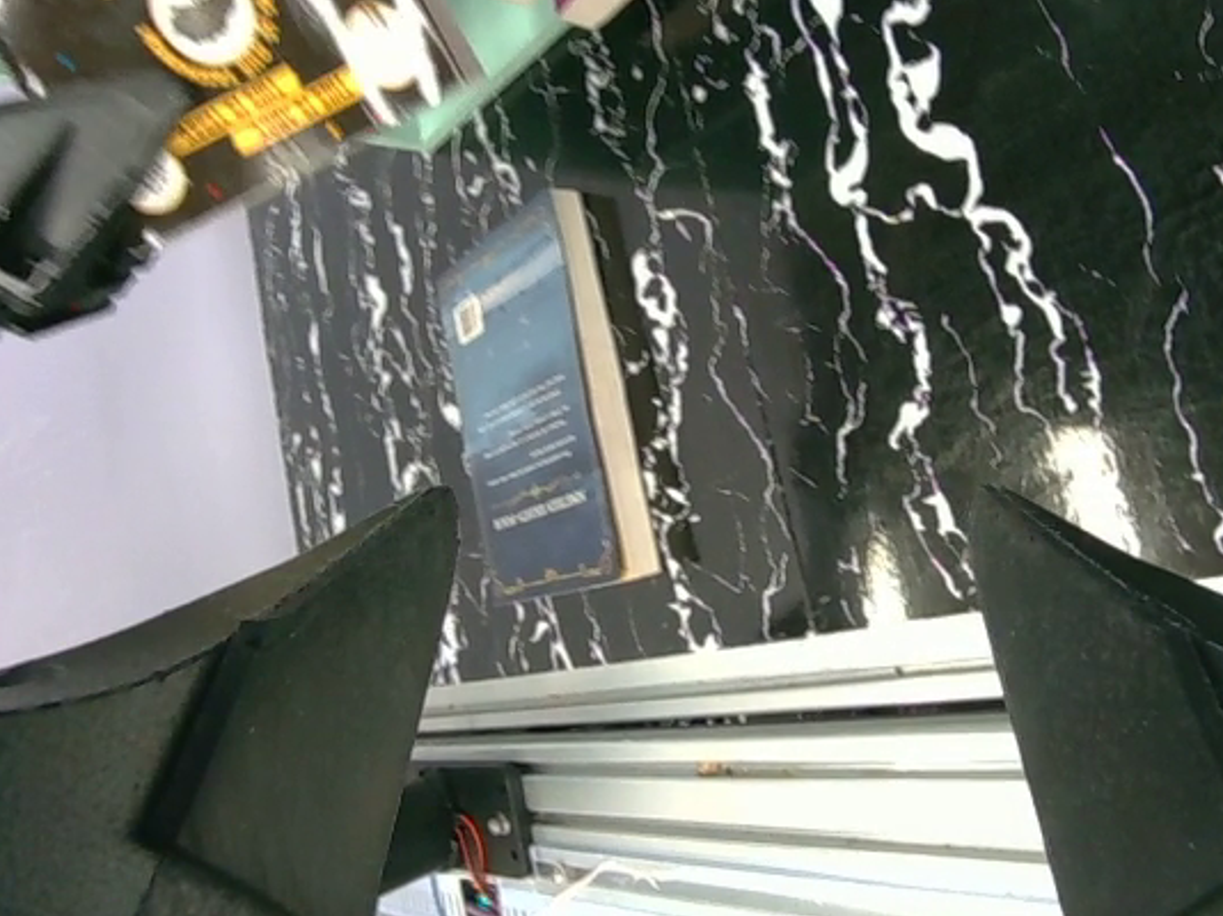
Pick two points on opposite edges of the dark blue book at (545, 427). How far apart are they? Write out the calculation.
Physical size ≈ 20.7 cm
Endpoints: (505, 226), (578, 590)
Apparent size = √((578 − 505)² + (590 − 226)²) = 371 px
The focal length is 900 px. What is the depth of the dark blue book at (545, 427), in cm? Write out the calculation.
Depth = focal length × physical size ÷ apparent size = 900 × 20.7 ÷ 371 = 50.2 cm
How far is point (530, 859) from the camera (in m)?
0.555
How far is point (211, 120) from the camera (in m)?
0.286
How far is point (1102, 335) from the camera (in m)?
0.299
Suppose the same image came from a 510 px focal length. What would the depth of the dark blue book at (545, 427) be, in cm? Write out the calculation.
Depth = focal length × physical size ÷ apparent size = 510 × 20.7 ÷ 371 = 28.5 cm
